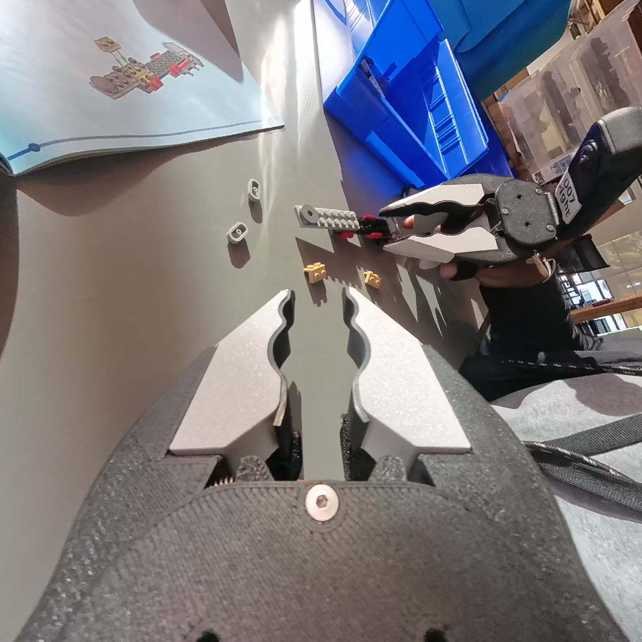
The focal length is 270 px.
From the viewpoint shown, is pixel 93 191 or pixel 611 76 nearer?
pixel 93 191

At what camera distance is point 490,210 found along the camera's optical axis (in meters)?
0.267

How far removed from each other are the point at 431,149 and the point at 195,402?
473 millimetres

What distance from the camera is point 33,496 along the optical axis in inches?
3.21

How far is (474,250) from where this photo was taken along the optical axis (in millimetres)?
248

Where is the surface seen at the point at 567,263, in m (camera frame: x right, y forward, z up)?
(1.759, 1.924, 0.407)

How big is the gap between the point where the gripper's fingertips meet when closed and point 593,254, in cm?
257.5

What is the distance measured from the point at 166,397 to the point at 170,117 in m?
0.166

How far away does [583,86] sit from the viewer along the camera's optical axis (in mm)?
1231

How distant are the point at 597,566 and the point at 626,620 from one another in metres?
0.021

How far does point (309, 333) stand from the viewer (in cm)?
17.9

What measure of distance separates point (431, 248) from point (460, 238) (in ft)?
0.096

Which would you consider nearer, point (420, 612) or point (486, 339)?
point (420, 612)

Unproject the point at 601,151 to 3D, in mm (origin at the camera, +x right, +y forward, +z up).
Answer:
(192, 184, 116)

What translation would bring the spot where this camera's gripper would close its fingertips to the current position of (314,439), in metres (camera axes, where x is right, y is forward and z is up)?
(-0.004, 0.004, -0.085)

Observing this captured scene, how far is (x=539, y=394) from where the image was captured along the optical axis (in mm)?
282

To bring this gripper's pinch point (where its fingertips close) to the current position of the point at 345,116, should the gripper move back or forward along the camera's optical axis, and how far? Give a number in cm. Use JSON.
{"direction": "forward", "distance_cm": 14.7}

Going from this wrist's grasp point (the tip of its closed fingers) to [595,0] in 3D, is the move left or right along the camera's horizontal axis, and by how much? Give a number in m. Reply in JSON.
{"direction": "right", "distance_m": 4.749}

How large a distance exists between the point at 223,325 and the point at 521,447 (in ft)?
0.416

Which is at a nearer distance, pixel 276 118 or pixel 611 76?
pixel 276 118

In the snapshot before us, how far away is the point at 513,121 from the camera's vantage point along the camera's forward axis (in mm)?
1374

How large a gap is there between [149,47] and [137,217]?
0.120 metres

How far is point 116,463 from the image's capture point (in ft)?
0.198

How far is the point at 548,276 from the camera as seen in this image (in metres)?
0.318

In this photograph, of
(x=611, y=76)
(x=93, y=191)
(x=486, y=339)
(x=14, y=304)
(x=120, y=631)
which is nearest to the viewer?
(x=120, y=631)

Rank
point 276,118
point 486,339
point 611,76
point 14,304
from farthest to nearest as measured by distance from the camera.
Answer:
point 611,76, point 486,339, point 276,118, point 14,304

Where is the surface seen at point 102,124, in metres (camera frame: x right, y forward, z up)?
(-0.101, 0.125, 0.091)
